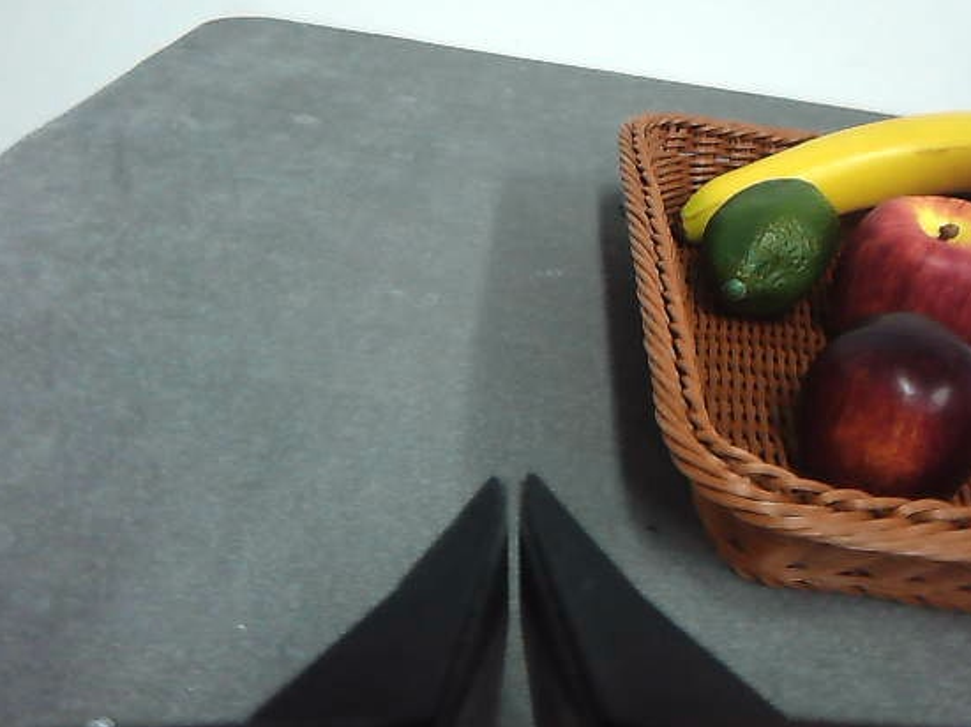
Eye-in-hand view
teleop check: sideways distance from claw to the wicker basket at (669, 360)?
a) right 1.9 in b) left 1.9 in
a

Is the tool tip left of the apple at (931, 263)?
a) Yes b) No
a

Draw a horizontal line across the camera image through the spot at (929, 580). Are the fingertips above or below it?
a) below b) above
b

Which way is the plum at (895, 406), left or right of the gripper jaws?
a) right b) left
a

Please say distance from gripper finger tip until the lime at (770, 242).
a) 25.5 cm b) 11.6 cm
a

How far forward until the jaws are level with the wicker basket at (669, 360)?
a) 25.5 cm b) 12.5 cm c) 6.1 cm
b

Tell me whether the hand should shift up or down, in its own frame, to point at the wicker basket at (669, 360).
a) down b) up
a

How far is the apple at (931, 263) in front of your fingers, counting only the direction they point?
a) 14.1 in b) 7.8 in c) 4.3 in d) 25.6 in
b

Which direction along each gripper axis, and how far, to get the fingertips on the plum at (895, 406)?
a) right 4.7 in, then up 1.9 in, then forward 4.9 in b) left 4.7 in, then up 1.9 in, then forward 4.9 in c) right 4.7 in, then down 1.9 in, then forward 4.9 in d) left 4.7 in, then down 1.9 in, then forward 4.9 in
c

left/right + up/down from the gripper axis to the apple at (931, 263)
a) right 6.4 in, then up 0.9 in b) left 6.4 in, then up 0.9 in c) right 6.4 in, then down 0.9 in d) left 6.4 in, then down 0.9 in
c

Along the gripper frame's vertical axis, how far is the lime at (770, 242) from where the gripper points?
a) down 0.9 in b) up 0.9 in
a

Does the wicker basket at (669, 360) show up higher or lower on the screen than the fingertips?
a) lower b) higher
b

